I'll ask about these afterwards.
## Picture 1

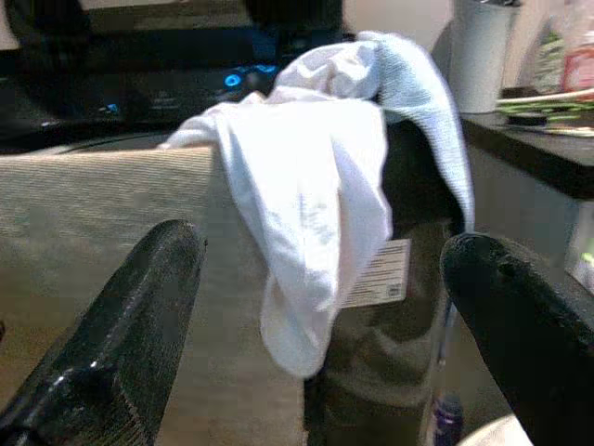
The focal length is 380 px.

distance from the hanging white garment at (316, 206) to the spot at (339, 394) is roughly 18.8 cm
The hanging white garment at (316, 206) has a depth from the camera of 21.9 cm.
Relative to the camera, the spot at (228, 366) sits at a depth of 28.2 cm.
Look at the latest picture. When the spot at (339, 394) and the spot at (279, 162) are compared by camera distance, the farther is the spot at (339, 394).
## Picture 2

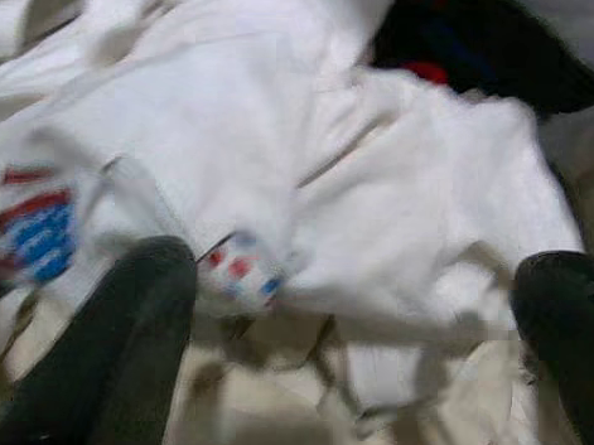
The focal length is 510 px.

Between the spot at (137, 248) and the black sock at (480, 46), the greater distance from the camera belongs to the black sock at (480, 46).
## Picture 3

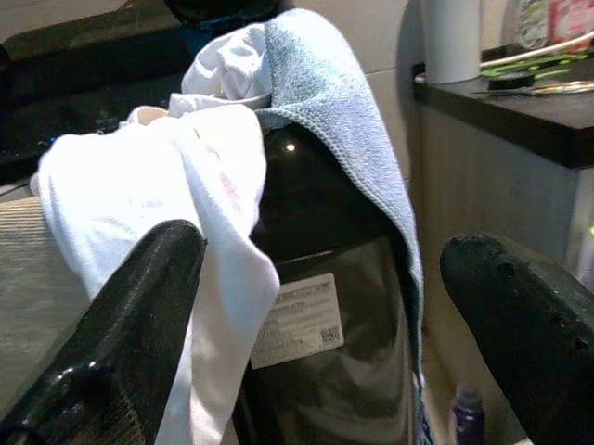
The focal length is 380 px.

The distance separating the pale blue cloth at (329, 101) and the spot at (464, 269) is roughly 12.8 cm.
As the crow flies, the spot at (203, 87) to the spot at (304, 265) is 16.4 cm.
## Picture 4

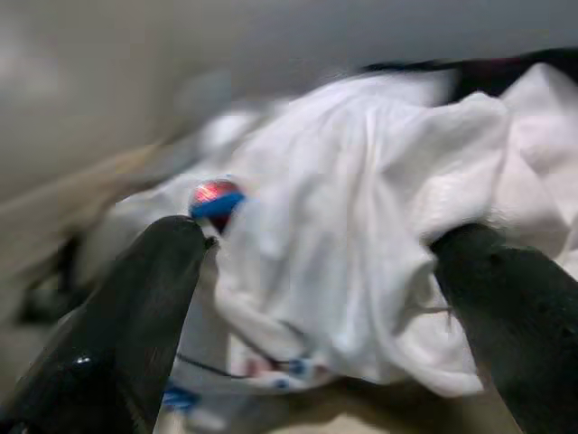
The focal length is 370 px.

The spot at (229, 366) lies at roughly 11.1 cm from the camera.
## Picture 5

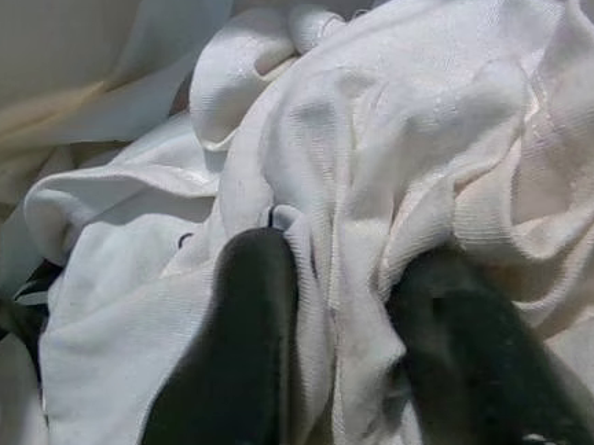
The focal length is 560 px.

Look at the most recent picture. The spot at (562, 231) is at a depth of 8.3 cm.
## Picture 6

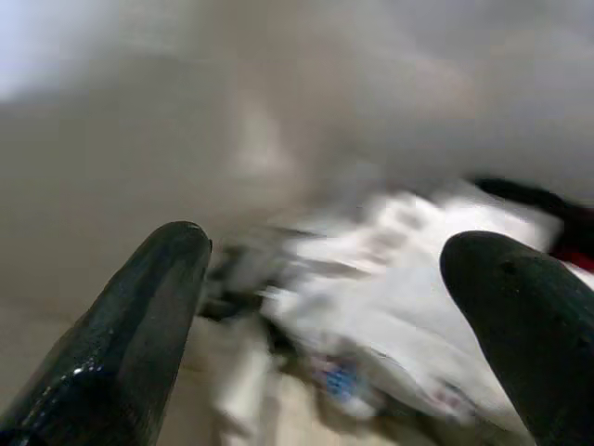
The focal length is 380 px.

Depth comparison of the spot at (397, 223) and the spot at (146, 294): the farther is the spot at (397, 223).
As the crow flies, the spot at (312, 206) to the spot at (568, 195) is 16.5 cm.
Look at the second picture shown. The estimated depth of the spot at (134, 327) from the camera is 7.2 cm.
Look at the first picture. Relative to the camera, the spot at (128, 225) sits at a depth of 23.8 cm.
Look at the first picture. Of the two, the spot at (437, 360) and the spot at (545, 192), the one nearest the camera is the spot at (437, 360).
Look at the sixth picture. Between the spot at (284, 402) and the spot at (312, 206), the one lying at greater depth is the spot at (312, 206).
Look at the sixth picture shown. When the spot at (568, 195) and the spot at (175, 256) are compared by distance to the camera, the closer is the spot at (175, 256).
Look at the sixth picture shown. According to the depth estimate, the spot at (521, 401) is 7.2 cm from the camera.
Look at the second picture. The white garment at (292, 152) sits 14.8 cm from the camera.
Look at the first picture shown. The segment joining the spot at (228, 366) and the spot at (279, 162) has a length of 16.2 cm.
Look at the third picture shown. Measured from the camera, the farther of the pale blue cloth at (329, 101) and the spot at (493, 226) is the spot at (493, 226).
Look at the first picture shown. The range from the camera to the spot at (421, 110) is 24.0 cm.
